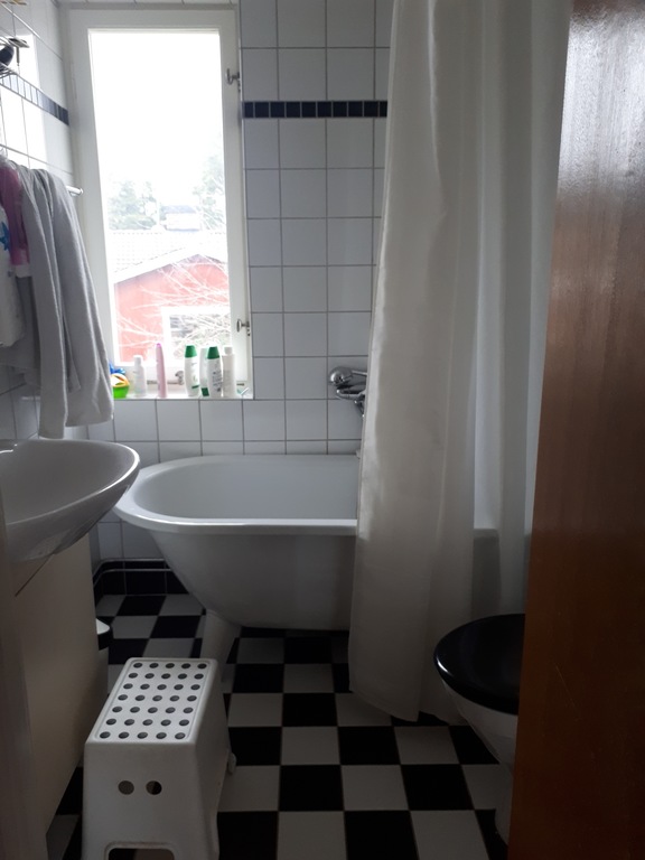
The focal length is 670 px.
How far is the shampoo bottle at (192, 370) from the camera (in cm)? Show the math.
Edge pixels: (189, 344), (192, 396)
Physical span: about 18.8 cm
Span in the image = sqrt((192 - 189)^2 + (396 - 344)^2) = 52 px
Distance from the camera = focal length * physical span / span in the image = 670 * 18.8 / 52 = 242.2 cm
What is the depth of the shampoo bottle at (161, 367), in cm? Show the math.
Edge pixels: (158, 343), (163, 398)
Physical span: about 19.7 cm
Span in the image = sqrt((163 - 158)^2 + (398 - 343)^2) = 55 px
Distance from the camera = focal length * physical span / span in the image = 670 * 19.7 / 55 = 240.0 cm
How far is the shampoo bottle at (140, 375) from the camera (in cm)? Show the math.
Edge pixels: (136, 355), (140, 396)
Physical span: about 15.1 cm
Span in the image = sqrt((140 - 136)^2 + (396 - 355)^2) = 41 px
Distance from the camera = focal length * physical span / span in the image = 670 * 15.1 / 41 = 246.8 cm
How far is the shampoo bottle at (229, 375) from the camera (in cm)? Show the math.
Edge pixels: (228, 346), (229, 398)
Physical span: about 18.6 cm
Span in the image = sqrt((229 - 228)^2 + (398 - 346)^2) = 52 px
Distance from the camera = focal length * physical span / span in the image = 670 * 18.6 / 52 = 239.7 cm
